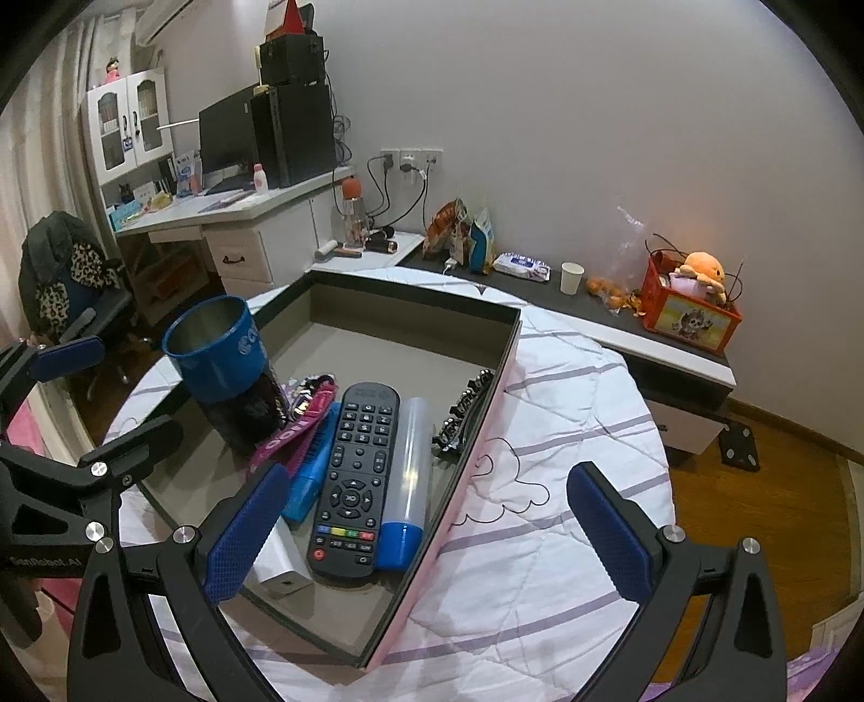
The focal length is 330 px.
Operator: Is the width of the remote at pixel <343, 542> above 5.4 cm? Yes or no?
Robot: no
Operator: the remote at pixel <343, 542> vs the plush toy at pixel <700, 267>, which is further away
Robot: the plush toy
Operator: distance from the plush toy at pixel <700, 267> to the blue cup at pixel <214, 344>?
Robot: 111.9 cm
